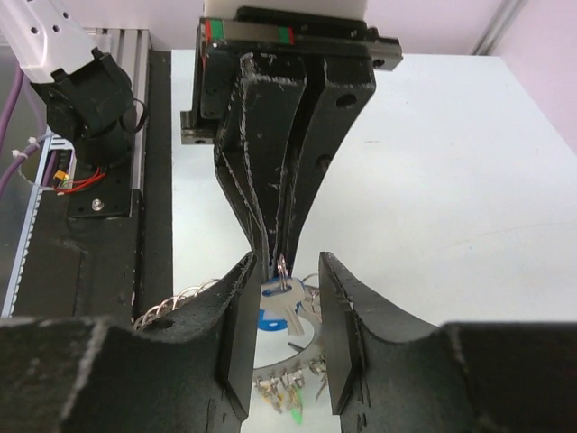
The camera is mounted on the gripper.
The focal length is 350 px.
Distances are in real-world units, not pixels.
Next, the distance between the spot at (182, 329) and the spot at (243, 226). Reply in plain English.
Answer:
Straight-line distance, the spot at (182, 329) to the spot at (243, 226): 0.137 m.
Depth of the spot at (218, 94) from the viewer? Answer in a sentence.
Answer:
The distance between the camera and the spot at (218, 94) comes out to 0.149 m.
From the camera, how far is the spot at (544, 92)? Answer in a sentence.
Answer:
The range from the camera to the spot at (544, 92) is 0.672 m.
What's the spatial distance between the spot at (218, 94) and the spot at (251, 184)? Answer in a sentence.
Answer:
A string stretched from the spot at (218, 94) to the spot at (251, 184) would measure 0.041 m.
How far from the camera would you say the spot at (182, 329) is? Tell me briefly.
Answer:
The spot at (182, 329) sits 0.071 m from the camera.
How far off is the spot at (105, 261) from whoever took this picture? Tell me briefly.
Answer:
The spot at (105, 261) is at a depth of 0.408 m.
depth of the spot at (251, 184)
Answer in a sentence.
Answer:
The distance from the camera to the spot at (251, 184) is 0.161 m.
